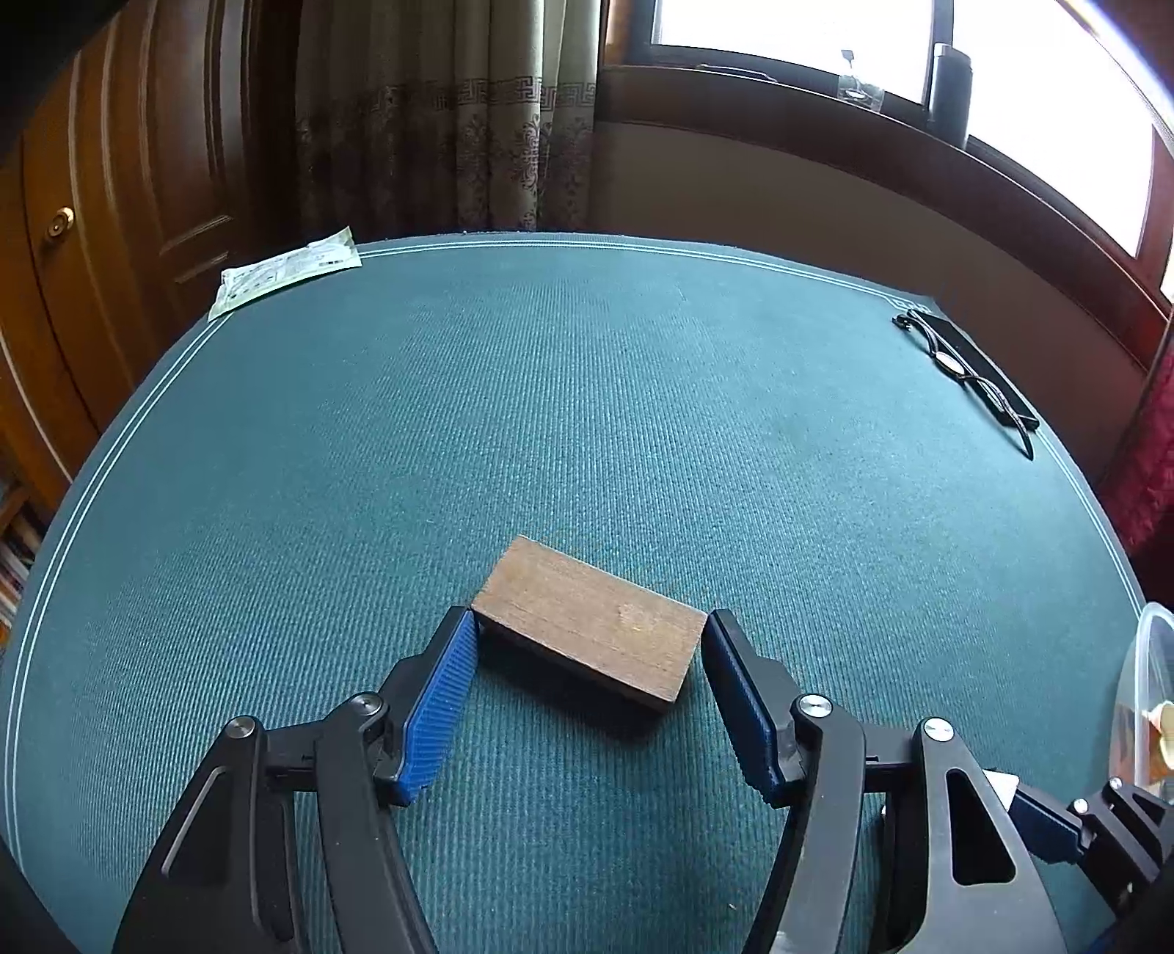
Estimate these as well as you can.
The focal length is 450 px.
Estimate the camera-relative 3D coordinates of the paper packet. Units: inches. Axes: x right, y down, z forward. Answer: (-10.4, -7.9, 11.6)
